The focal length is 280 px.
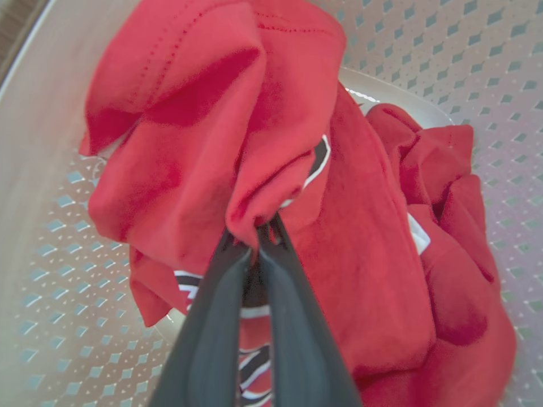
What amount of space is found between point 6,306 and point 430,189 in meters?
0.223

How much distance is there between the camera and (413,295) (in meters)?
0.124

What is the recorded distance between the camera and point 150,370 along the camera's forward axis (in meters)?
0.165

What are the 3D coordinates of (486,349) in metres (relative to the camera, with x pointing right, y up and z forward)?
(0.082, -0.056, 0.111)

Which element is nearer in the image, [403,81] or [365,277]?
[365,277]

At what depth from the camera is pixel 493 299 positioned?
12.2 cm

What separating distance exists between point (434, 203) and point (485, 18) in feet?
0.331

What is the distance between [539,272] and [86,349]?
0.226 metres

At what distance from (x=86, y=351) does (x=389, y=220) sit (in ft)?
0.546

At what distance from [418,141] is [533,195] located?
62 millimetres

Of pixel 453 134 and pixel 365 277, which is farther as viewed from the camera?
pixel 453 134

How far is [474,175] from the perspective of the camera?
7.29 inches

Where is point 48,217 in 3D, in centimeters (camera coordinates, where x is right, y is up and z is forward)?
(-9.8, -0.7, 11.0)

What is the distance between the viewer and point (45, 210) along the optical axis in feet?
0.353

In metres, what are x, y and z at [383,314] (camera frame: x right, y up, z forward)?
(0.048, -0.048, 0.123)

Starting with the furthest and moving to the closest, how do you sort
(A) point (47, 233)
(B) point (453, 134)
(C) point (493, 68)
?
(B) point (453, 134)
(C) point (493, 68)
(A) point (47, 233)

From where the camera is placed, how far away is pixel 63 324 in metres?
0.125

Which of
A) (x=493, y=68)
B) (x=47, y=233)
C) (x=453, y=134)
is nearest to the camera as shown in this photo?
(x=47, y=233)

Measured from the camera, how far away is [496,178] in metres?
0.175

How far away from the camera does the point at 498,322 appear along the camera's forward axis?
0.116 meters

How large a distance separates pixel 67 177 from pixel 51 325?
7.1cm

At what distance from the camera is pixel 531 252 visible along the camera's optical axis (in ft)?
0.461
